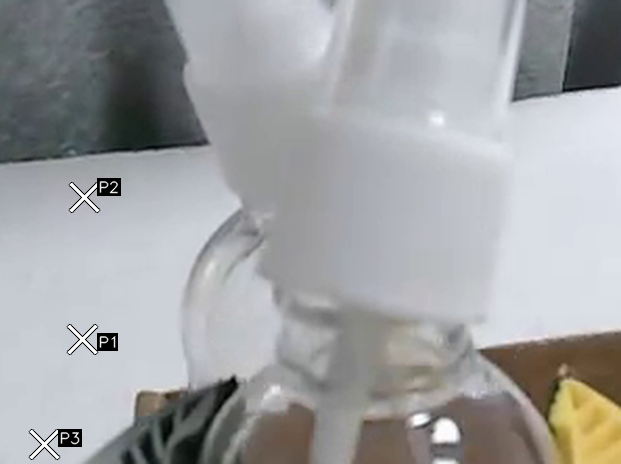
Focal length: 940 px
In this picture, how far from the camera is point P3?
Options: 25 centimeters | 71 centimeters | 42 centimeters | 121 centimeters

25 centimeters

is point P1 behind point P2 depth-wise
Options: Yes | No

No

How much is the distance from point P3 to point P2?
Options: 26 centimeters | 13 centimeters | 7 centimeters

13 centimeters

